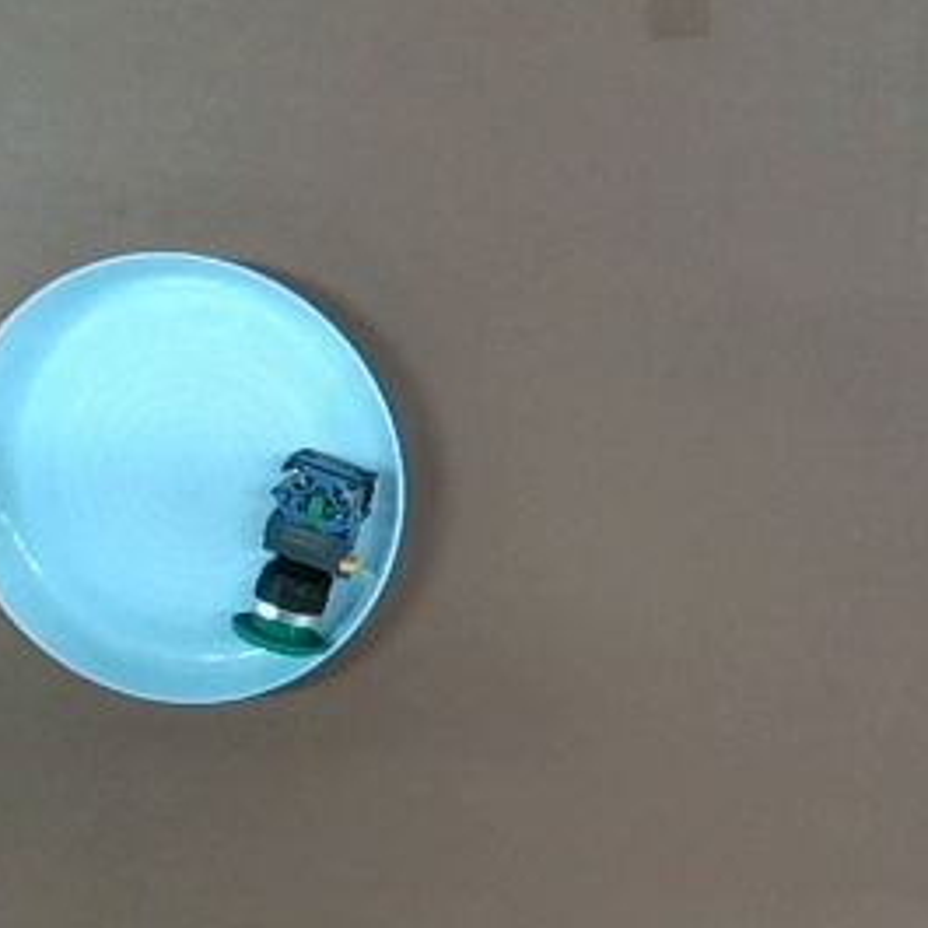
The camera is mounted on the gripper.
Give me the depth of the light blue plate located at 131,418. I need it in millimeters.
around 558 mm
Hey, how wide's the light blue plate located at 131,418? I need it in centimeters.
around 18.5 cm
